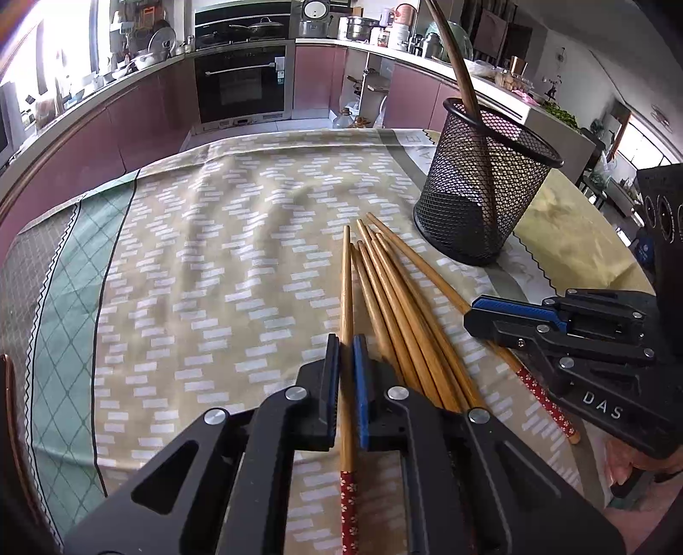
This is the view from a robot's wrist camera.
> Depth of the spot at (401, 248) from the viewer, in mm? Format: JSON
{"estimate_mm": 177}
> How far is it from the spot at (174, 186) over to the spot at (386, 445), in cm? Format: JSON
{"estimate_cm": 25.4}
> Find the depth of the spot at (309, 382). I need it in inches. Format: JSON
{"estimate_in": 3.6}
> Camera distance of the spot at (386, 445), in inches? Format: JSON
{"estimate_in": 2.6}
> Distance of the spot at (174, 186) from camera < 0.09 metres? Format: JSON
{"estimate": false}
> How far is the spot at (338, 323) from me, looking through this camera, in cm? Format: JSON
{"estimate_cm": 14.0}
